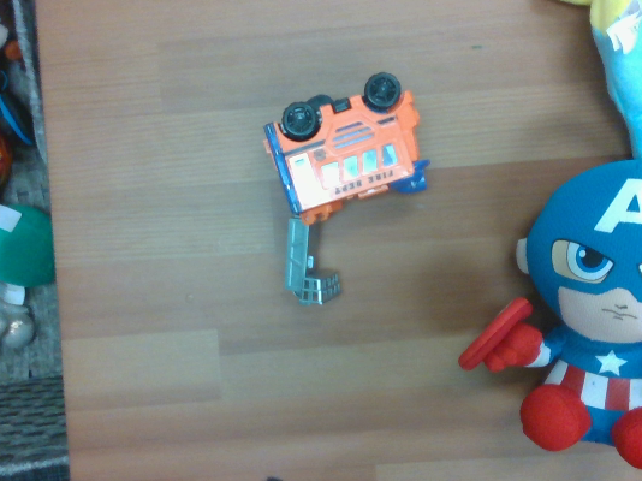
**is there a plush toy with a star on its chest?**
yes, there's a plush superhero with a white star on its chest.

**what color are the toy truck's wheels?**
the wheels are black.

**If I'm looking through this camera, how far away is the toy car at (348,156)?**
0.374m from the camera.

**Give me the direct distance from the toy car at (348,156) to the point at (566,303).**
~0.130m

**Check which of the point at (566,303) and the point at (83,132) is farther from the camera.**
The more distant is the point at (83,132).

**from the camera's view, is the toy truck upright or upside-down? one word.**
upside-down

